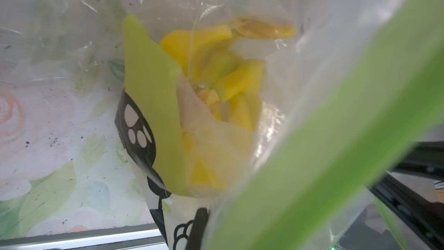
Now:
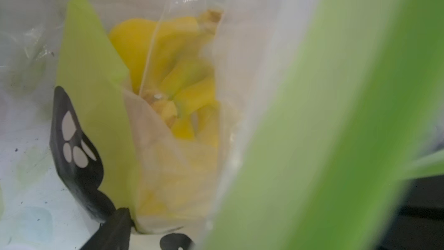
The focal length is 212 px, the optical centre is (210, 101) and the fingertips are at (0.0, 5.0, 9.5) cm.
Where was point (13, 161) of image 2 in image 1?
[80, 145]
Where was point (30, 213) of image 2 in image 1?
[94, 185]
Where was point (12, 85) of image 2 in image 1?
[76, 88]
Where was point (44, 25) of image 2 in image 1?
[94, 40]
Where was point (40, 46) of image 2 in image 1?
[90, 57]
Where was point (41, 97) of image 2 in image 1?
[96, 96]
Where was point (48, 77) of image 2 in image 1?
[101, 80]
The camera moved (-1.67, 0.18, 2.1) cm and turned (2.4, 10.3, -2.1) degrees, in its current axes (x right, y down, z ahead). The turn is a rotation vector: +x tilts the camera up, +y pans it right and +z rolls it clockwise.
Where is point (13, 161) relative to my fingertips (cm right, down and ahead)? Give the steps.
Match in image 1: (80, 145)
Lens distortion: small
Without the rotation = (80, 145) rotated by (-2.4, -10.3, 2.1) degrees = (16, 155)
Parallax in y = 155 - 161 = -6 px, too small to triangulate
Estimated depth ≈ 14.1 cm
Right of the camera ≈ -13.1 cm
Down from the camera ≈ 3.8 cm
From the fingertips = (right, down, depth) - fingertips = (-13.1, 3.8, 14.1) - (0.0, 5.0, 9.5) = (-13.1, -1.2, 4.6) cm
If I closed now, would that point be between the fingertips? no
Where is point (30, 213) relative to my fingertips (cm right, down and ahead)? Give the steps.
Match in image 1: (94, 185)
Lens distortion: small
Without the rotation = (94, 185) rotated by (-2.4, -10.3, 2.1) degrees = (32, 202)
Parallax in y = 202 - 213 = -11 px
Pixels from centre = 202 - 101 = 101 px
Depth = (focal length * move down - pixels from centre * move ahead) / parallax = (212 * 0.18 - 101 * 2.1) / (-11) = (38.16 - 212.1) / (-11) = -173.94 / (-11) = 15.8 cm
Right of the camera ≈ -13.4 cm
Down from the camera ≈ 7.9 cm
From the fingertips = (right, down, depth) - fingertips = (-13.4, 7.9, 15.8) - (0.0, 5.0, 9.5) = (-13.4, 2.9, 6.3) cm
If I closed now, would that point be between the fingertips? no
